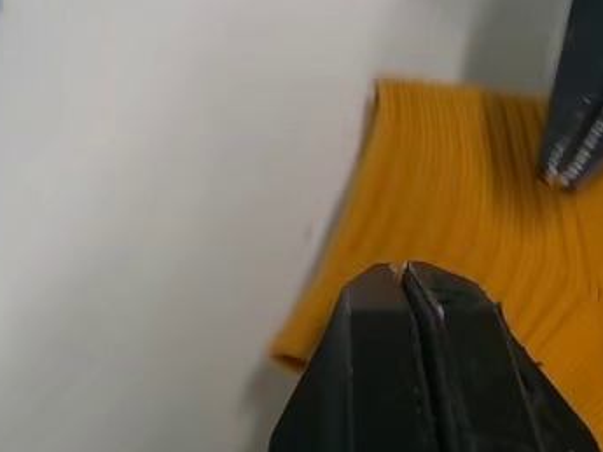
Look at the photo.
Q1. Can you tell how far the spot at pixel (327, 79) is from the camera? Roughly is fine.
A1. 0.16 metres.

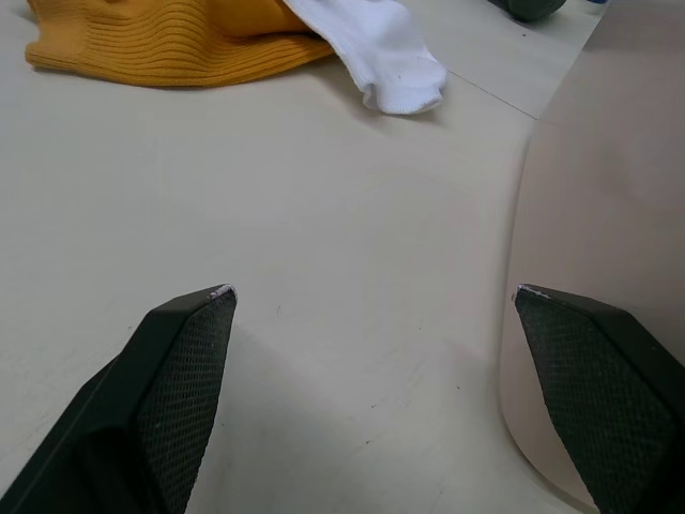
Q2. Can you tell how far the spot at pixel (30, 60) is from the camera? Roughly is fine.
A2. 0.17 metres.

